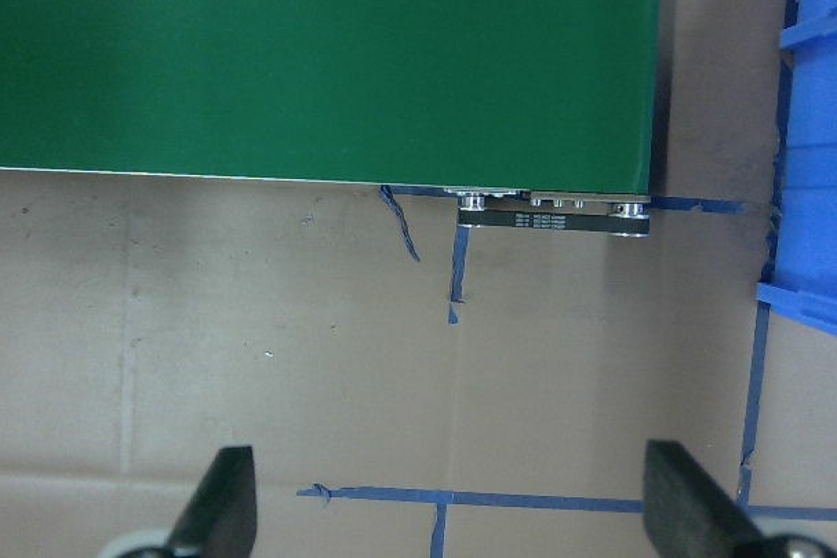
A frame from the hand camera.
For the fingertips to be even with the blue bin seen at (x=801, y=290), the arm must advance 28.9 centimeters.
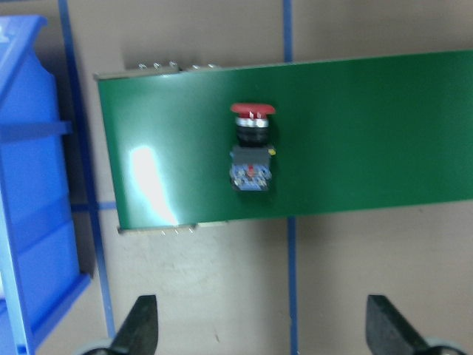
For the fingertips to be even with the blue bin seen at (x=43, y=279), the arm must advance 17.5 centimeters.
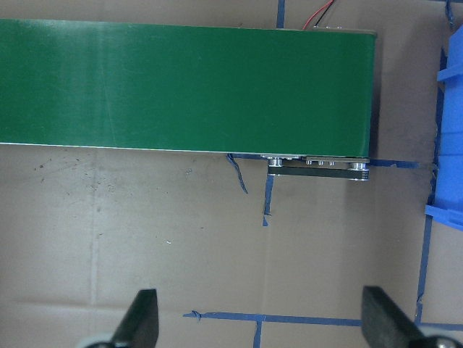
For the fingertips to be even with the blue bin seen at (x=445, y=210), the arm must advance 28.3 centimeters.
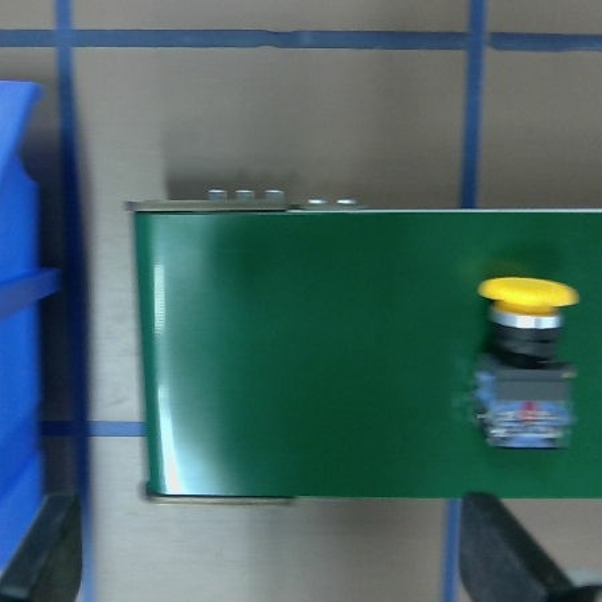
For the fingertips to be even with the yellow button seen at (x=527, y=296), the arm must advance 14.0 centimeters.
